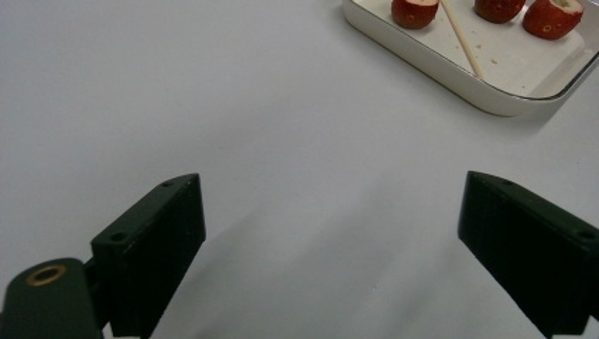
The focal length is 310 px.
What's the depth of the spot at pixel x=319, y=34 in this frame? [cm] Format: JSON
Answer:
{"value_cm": 19.8}
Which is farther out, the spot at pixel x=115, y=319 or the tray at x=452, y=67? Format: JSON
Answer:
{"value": "tray at x=452, y=67"}
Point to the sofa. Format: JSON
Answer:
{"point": null}
